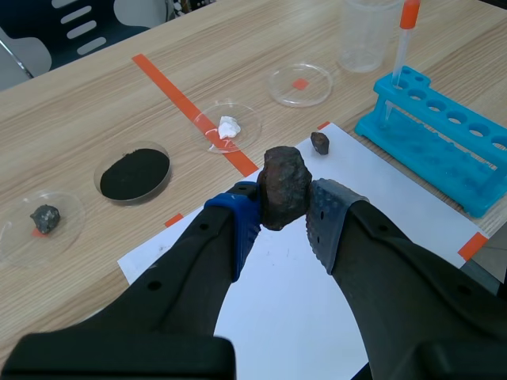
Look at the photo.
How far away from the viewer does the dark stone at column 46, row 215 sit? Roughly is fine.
32cm from the camera.
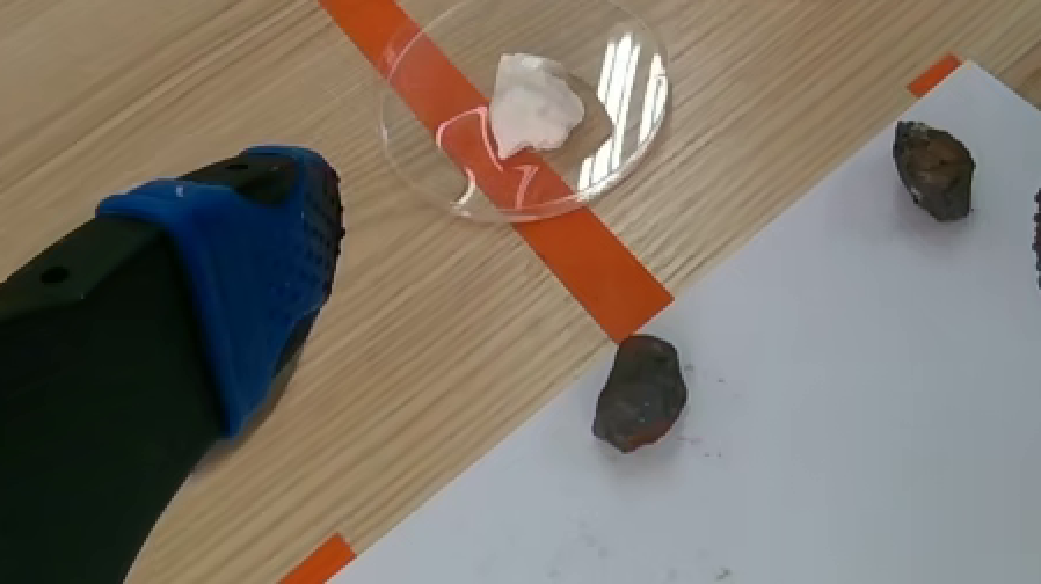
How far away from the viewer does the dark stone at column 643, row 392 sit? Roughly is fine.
21cm from the camera.
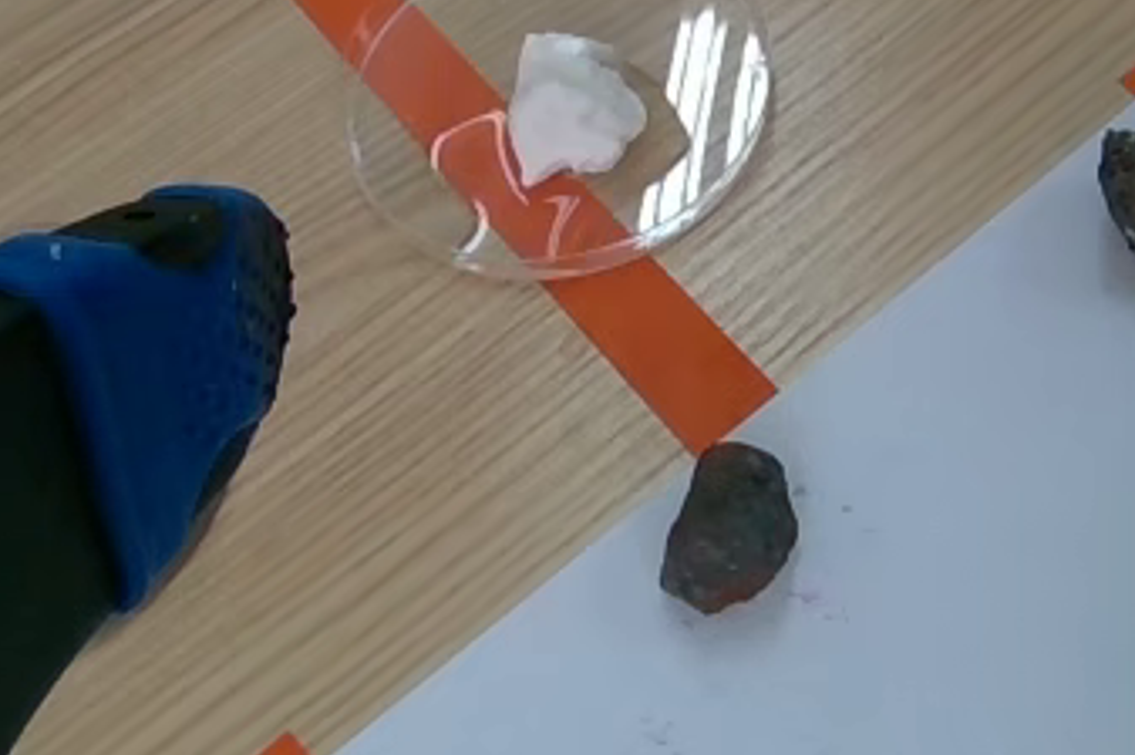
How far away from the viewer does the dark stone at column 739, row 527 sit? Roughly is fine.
21cm from the camera.
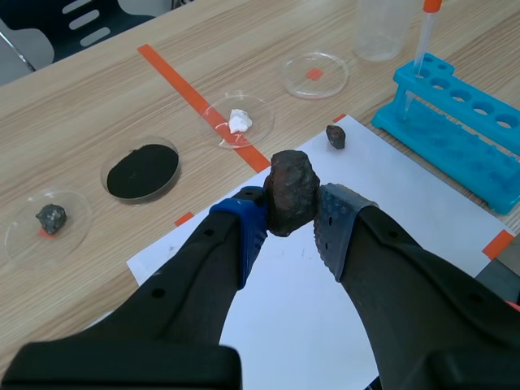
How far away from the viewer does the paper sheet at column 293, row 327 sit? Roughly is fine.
26cm from the camera.
